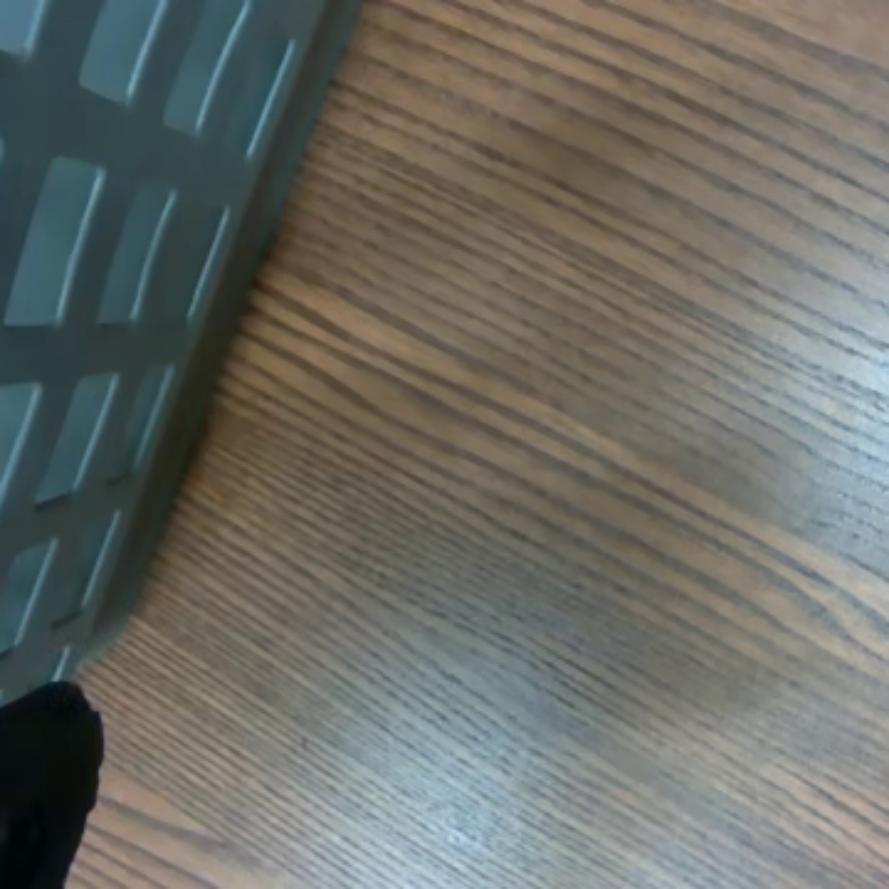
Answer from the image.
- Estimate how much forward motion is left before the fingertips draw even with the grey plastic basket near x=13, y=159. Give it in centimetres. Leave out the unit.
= 4.4
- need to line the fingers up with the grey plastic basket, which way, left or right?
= left
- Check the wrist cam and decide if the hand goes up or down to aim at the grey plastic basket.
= up
